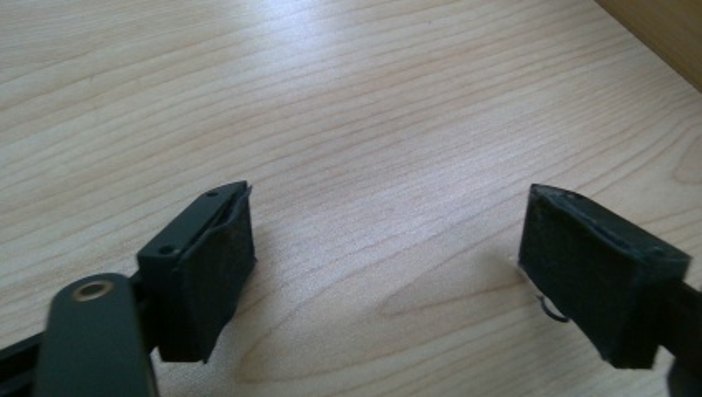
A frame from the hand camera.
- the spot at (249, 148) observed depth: 126mm
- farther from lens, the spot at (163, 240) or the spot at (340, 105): the spot at (340, 105)
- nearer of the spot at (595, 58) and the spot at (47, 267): the spot at (47, 267)
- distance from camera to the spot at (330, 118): 133mm
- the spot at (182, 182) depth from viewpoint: 118mm
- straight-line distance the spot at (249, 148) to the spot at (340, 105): 38mm
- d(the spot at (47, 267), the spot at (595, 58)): 214mm
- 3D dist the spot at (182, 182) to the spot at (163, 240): 57mm
